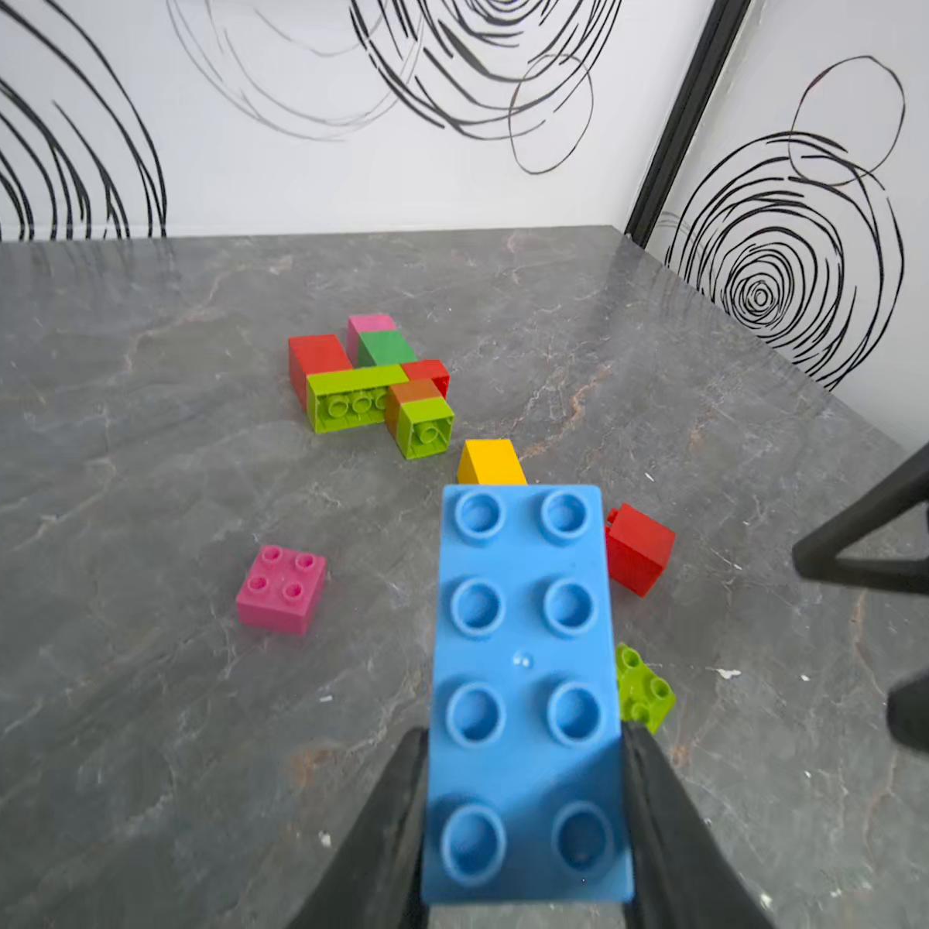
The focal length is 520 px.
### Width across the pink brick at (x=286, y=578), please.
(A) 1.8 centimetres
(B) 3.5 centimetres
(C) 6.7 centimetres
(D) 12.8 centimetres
B

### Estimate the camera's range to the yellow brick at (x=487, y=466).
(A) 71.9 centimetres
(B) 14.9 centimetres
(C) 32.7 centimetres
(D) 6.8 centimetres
C

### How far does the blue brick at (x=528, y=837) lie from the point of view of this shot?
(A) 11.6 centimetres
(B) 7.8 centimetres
B

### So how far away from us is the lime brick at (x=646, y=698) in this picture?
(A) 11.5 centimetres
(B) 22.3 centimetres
B

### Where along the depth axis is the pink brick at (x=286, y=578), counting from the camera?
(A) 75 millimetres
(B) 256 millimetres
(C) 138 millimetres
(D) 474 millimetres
B

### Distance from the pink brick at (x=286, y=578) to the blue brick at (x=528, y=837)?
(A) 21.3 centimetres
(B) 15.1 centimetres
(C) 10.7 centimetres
A

